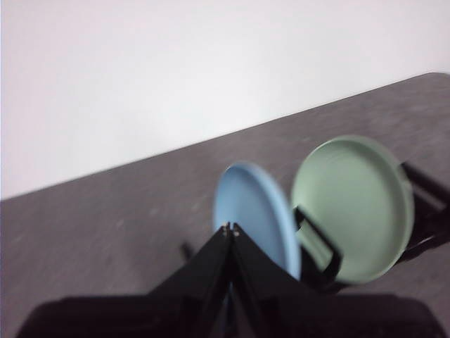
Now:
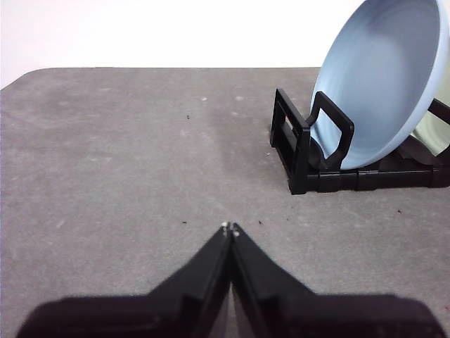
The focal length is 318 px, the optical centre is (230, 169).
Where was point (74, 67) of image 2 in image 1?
out of view
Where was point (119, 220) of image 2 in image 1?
out of view
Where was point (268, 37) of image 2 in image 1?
[167, 126]
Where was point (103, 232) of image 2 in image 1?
out of view
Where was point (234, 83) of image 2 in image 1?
[146, 186]
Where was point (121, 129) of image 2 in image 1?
hidden
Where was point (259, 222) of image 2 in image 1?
out of view
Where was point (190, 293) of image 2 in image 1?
on the gripper
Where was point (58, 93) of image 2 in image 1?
out of view
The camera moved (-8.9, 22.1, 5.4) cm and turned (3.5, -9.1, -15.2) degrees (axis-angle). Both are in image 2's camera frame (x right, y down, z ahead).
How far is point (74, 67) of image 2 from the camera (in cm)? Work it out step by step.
Same point in image 1: out of view, so can't triangulate
Depth by eye ≈ 71.2 cm
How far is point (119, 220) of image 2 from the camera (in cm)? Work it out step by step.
Same point in image 1: out of view, so can't triangulate
Depth by eye ≈ 30.3 cm
